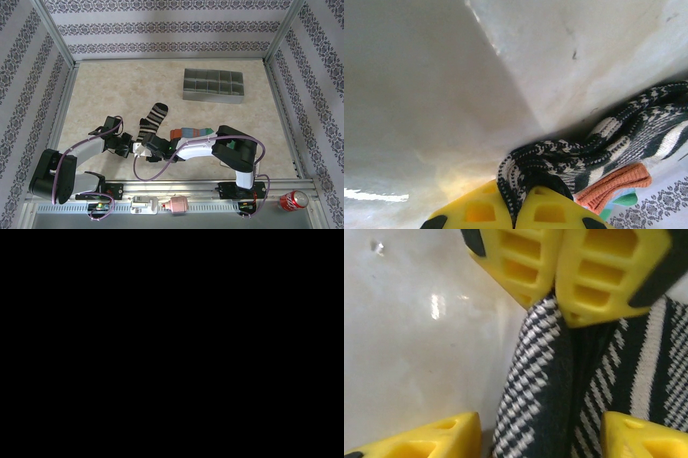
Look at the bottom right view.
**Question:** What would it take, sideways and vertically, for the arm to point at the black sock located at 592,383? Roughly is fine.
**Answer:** 2 cm to the right, 0 cm up

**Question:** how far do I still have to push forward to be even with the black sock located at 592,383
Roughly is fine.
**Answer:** 2 cm

